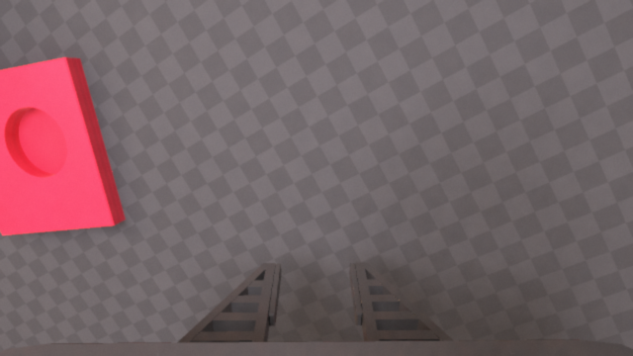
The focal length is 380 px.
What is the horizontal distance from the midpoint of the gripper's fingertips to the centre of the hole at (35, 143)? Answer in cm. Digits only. 13.4
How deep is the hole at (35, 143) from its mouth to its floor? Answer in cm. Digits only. 0.7
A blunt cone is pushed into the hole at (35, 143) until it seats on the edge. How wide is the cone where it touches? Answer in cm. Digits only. 3.1
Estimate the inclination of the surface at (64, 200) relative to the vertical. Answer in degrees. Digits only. 90
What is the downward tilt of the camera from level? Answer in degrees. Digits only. 72
